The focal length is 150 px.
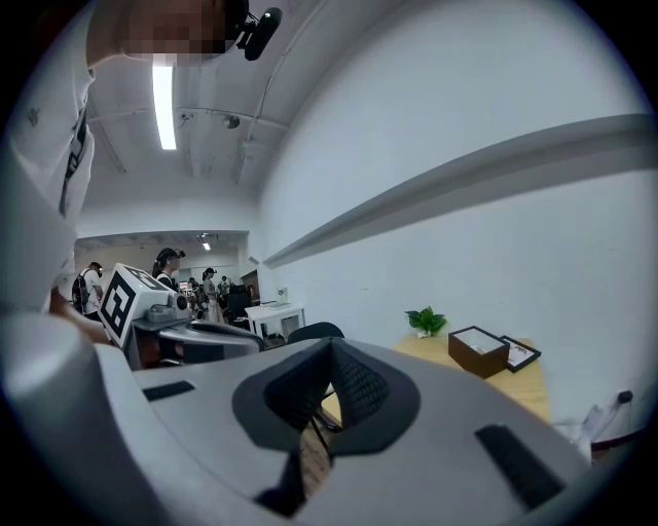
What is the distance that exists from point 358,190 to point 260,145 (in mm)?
2189

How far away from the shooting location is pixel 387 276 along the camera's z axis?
0.923 meters

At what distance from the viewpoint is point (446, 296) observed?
2.117 ft

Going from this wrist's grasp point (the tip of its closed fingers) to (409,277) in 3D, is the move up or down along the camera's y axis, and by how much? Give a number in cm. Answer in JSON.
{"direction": "down", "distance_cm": 4.0}

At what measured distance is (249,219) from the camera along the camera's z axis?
2941 millimetres

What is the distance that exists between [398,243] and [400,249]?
0.108 ft

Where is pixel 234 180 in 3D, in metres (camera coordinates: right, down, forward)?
(-2.128, -1.770, 2.855)

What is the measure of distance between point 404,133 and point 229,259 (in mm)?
5590

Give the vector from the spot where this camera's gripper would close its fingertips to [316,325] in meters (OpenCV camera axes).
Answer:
(-0.106, 0.400, 0.941)

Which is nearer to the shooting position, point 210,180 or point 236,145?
point 236,145

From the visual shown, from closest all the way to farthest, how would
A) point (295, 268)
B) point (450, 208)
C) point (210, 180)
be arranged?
1. point (450, 208)
2. point (295, 268)
3. point (210, 180)

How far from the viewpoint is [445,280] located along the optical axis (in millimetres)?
649

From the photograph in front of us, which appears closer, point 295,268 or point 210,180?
point 295,268

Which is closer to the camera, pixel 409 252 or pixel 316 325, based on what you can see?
pixel 409 252

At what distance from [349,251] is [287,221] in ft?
3.039

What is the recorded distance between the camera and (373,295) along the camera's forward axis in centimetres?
101.0

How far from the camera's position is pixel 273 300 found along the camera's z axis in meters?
2.651

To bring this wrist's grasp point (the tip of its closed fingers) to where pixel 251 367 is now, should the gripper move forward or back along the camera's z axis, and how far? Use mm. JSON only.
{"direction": "back", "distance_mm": 48}

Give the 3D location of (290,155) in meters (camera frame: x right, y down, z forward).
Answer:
(-0.517, -1.308, 1.678)

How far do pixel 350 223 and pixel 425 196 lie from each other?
57.0 cm

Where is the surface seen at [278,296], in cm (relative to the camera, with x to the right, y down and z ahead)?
(-82.0, 53.7, 225.4)

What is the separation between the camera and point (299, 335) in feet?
3.103

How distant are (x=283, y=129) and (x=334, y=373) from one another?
107.56 inches

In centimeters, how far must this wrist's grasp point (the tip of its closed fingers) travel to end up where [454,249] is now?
77.1

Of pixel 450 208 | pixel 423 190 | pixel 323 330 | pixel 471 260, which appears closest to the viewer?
pixel 471 260

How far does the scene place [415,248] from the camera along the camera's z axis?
0.767 metres

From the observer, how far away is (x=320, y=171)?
1.173 m
